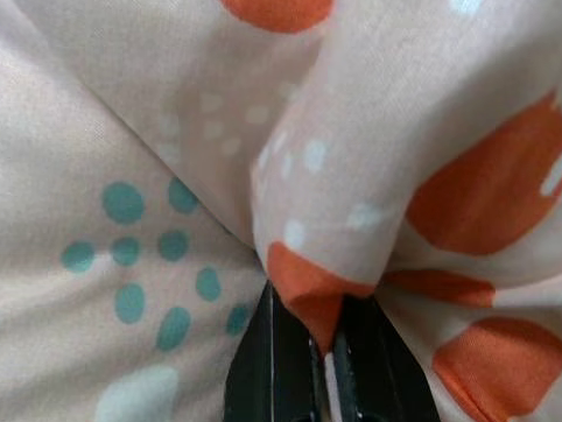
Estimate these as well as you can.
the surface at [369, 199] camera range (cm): 6.2
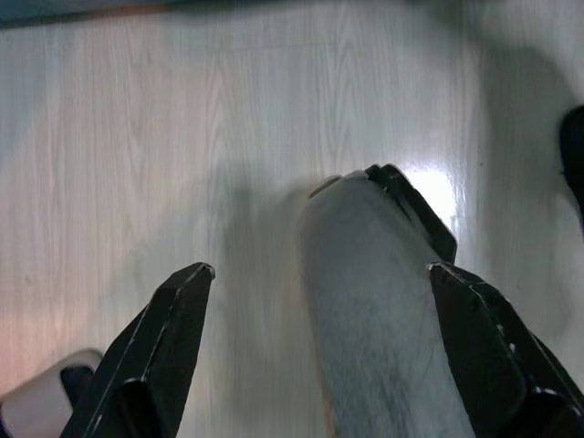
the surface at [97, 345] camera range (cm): 55.3
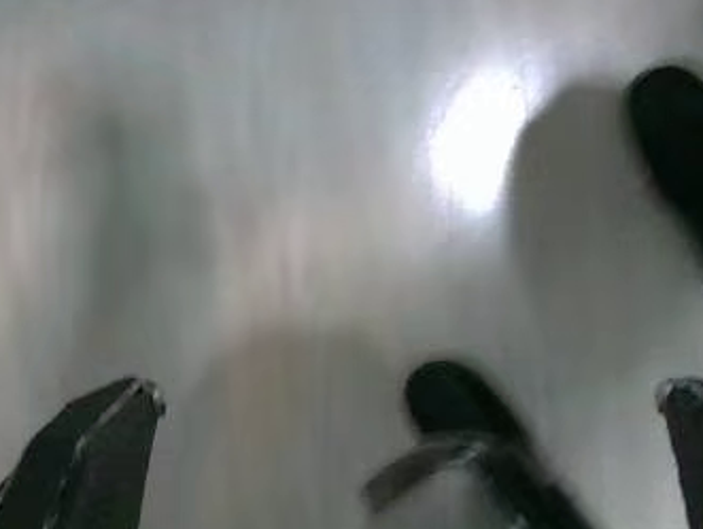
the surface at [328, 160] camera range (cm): 61.1
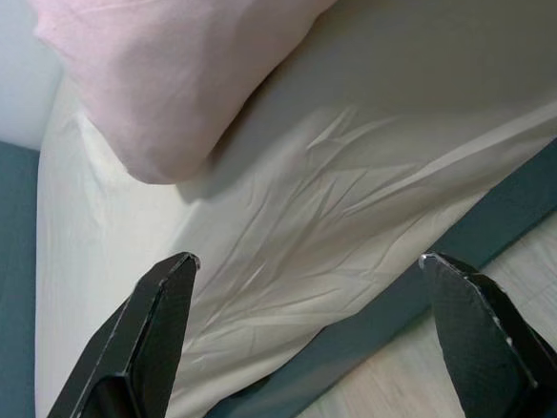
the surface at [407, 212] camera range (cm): 31.8
